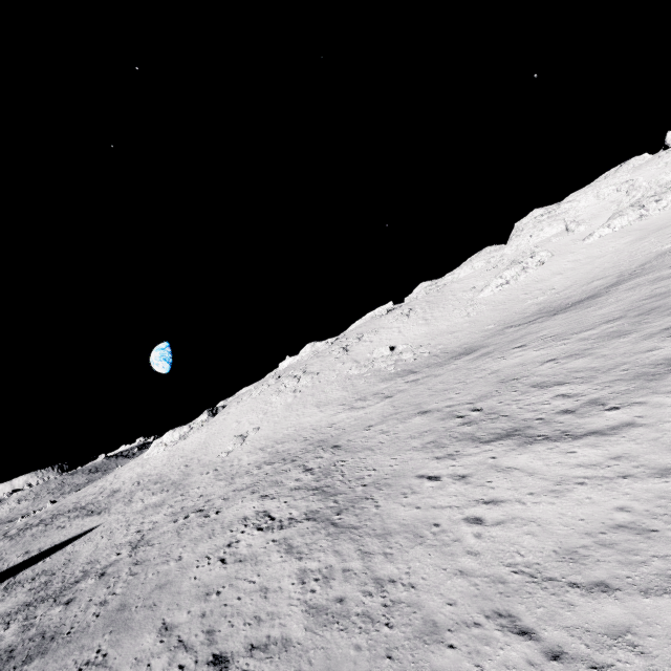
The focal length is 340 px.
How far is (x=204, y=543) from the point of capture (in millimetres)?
17656

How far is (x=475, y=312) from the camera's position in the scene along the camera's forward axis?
46.0 meters

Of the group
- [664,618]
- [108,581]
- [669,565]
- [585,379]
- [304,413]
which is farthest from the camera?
[304,413]

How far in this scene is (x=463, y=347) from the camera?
3628cm

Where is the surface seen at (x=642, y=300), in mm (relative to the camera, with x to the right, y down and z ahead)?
(20666, -2367, 22609)

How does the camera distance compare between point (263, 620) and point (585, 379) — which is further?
point (585, 379)

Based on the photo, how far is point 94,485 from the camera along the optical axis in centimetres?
5772

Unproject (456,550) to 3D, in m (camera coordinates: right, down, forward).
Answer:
(3.75, 6.67, 10.38)

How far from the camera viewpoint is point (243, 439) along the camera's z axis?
39844mm

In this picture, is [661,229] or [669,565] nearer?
[669,565]

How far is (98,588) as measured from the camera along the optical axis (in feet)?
59.0

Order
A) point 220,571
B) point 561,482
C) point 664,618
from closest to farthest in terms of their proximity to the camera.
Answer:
point 664,618
point 561,482
point 220,571

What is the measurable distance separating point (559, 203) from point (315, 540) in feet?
247

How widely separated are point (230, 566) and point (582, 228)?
203ft

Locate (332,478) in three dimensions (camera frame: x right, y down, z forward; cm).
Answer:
(-15, 801, 1878)

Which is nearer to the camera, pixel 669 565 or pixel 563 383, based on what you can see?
pixel 669 565

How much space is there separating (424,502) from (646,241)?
44.6 metres

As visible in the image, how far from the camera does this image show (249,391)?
2404 inches

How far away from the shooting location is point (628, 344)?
17750mm

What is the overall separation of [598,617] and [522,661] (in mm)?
1859

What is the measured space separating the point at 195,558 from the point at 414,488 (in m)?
11.4

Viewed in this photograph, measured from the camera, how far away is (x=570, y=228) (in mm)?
51875

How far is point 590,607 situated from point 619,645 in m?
0.86
